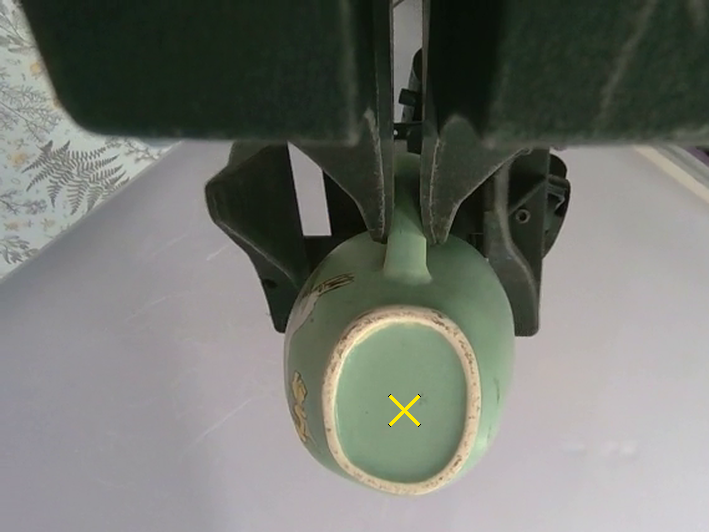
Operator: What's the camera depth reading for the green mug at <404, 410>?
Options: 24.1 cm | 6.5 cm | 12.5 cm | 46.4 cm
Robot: 12.5 cm
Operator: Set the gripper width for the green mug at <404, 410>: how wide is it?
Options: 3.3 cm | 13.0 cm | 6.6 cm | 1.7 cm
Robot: 6.6 cm
